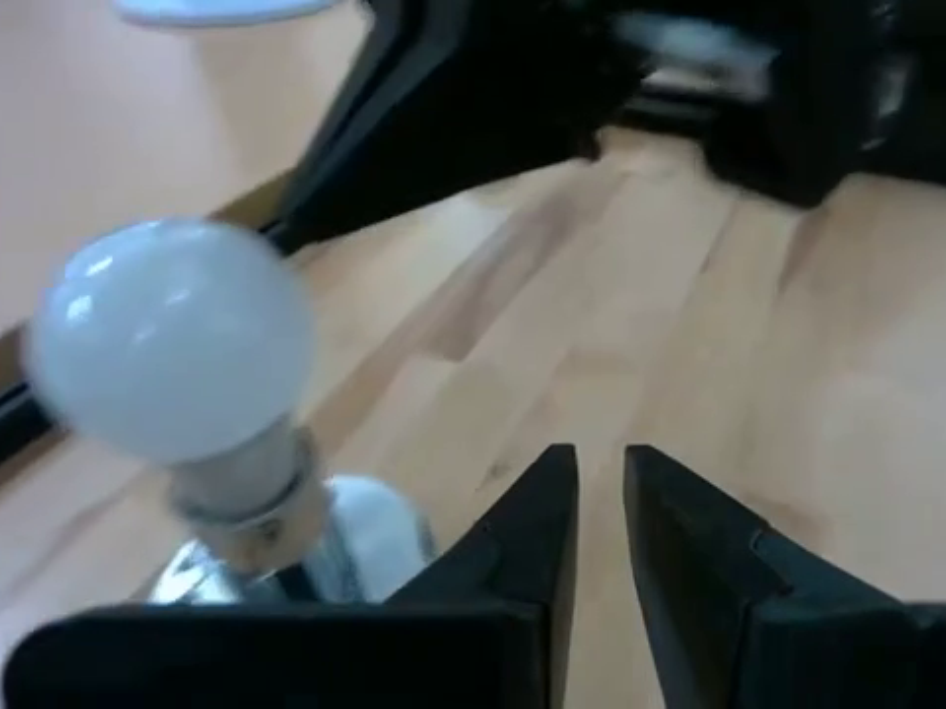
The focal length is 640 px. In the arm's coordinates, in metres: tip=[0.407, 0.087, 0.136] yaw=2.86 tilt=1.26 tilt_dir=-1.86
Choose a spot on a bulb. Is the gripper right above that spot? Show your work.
Bulb: at (168, 345)
Spot straight below the gripper: below the picture
Error right in the picture ≈ -0.081 m
Error up in the picture ≈ 0.021 m
Picture right, in the arm's axes = (cos(yaw), sin(yaw)) = (cos(2.86), sin(2.86)) = (-0.961, 0.278)
Picture up, in the arm's axes = (-sin(yaw), cos(yaw)) = (-0.278, -0.961)
Move = error right × picture right + error up × picture up = -0.081 × (-0.961, 0.278) + 0.021 × (-0.278, -0.961) = (0.072, -0.043) m
New position = tip + move = (0.407, 0.087) + (0.072, -0.043) = (0.479, 0.044) m
Length of the move = √(0.072² + (-0.043)²) = 0.084 m
Lined up (within 0.02 m)? 0.084 ≥ 0.02, so no
